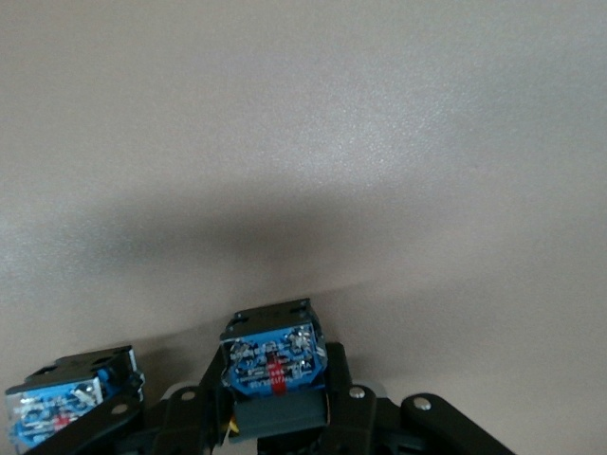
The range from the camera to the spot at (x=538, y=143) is 5.7 inches.
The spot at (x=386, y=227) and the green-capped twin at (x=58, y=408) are 5.5 inches apart.
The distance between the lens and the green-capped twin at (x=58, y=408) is 5.2 inches.
